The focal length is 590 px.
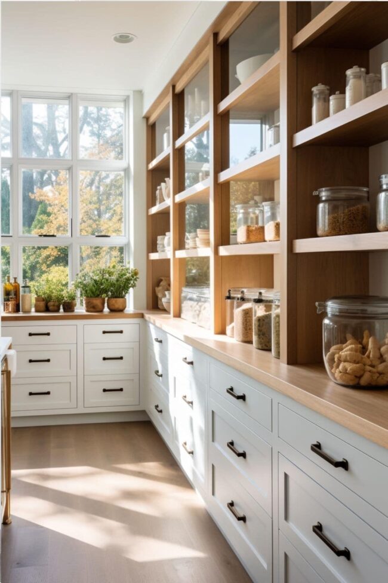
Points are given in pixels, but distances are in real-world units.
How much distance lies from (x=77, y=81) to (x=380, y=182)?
12.6 ft

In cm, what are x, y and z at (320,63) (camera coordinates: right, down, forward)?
(49, -88, 227)

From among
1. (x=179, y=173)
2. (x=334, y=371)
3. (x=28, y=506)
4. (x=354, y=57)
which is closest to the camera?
(x=334, y=371)

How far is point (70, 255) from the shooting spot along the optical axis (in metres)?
5.29

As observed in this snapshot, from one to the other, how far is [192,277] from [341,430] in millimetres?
2570

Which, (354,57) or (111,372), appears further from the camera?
(111,372)

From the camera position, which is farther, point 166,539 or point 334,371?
point 166,539

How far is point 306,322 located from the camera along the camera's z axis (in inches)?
91.2

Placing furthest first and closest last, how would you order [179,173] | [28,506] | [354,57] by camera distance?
[179,173], [28,506], [354,57]

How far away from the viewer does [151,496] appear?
316 cm

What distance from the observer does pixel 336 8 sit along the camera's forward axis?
74.9 inches

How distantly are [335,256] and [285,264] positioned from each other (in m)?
0.21

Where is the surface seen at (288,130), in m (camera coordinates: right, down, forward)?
(0.36, -0.61, 2.26)

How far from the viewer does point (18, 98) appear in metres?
5.15

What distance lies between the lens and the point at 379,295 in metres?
2.18

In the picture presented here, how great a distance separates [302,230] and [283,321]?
358 mm

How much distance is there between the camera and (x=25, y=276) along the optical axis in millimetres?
5188

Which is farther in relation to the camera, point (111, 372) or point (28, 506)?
point (111, 372)

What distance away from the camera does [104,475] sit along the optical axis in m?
3.49

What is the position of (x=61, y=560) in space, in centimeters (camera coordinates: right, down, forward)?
(-55, 112, 247)

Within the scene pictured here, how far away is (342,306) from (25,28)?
3.04 m

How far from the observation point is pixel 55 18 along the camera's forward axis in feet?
12.0

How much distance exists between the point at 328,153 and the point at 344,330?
2.60ft
